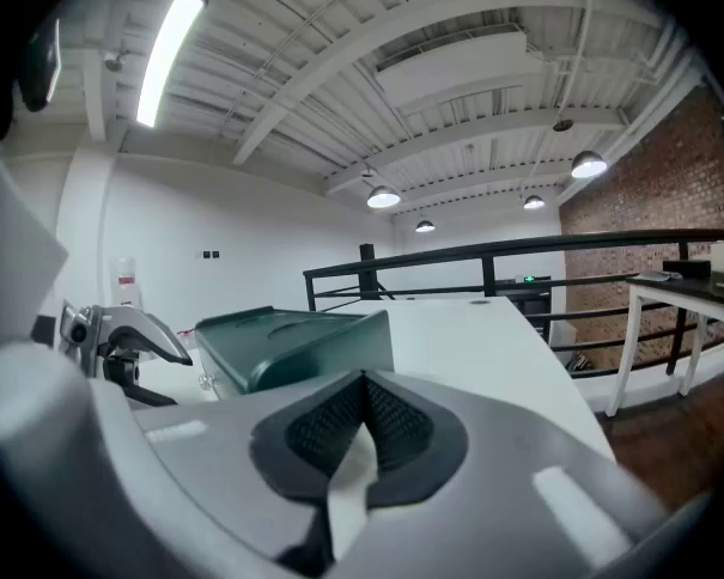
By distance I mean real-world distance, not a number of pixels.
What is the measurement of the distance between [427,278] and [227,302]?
3.954m

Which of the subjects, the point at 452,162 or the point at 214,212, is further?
the point at 452,162

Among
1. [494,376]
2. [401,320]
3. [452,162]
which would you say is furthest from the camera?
[452,162]

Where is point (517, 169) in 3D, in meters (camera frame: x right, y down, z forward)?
(2.899, -2.272, 2.331)

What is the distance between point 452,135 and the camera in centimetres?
173.6

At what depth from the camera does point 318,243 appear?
2949 mm

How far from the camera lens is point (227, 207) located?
1.763 metres

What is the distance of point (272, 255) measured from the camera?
2.239m

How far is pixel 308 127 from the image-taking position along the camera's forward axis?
159.6 centimetres

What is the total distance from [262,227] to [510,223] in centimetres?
507.6

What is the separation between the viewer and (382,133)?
1.894 meters

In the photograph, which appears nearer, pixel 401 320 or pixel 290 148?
pixel 401 320

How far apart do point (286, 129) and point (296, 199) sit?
1078mm

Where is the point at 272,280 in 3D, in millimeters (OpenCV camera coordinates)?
(-1148, -113, 2190)

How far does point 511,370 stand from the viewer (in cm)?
19.1

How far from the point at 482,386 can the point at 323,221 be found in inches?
128.98

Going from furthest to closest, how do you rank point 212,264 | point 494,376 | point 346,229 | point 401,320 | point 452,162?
point 346,229 → point 452,162 → point 212,264 → point 401,320 → point 494,376

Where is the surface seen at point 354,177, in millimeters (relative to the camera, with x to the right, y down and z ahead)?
(-123, -1717, 2512)

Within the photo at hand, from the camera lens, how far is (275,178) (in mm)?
2248

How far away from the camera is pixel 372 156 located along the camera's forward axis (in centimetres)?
231.2

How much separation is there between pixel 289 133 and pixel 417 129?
1617mm

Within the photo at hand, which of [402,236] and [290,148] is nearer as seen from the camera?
[290,148]

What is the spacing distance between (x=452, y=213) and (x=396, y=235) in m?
1.703
